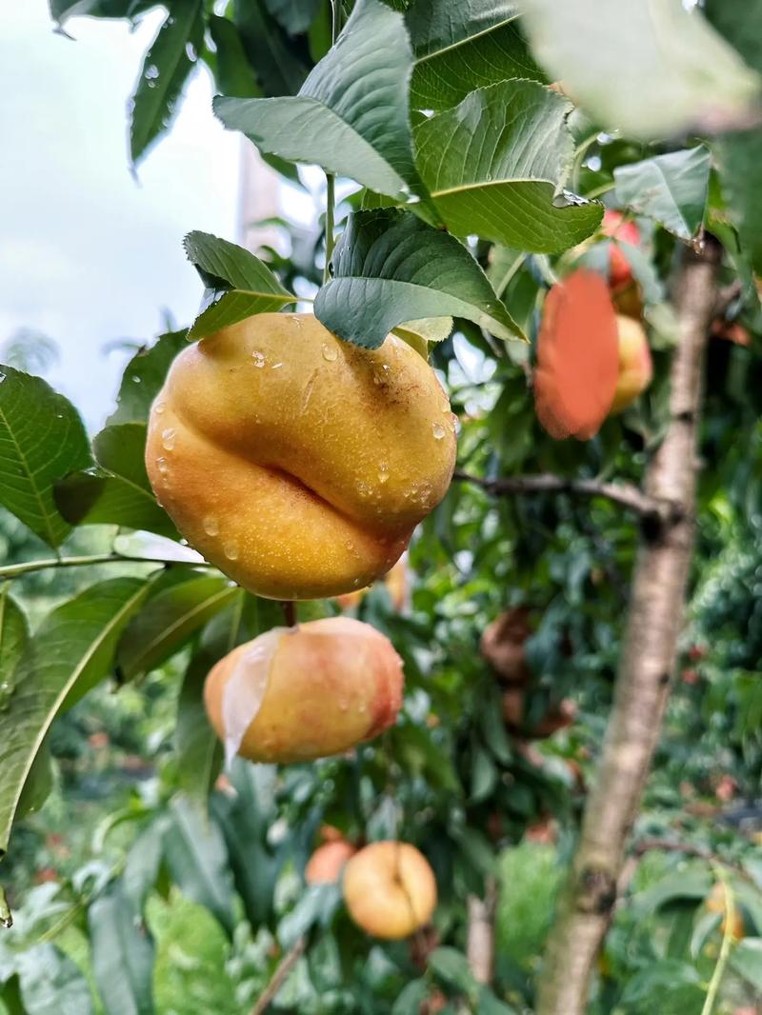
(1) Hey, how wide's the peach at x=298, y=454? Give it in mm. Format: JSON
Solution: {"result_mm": 72}
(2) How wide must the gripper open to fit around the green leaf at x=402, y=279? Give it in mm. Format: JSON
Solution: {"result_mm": 32}
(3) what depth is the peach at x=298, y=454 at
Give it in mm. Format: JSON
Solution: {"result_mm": 326}
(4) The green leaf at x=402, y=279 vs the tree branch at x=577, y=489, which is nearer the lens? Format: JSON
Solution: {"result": "green leaf"}
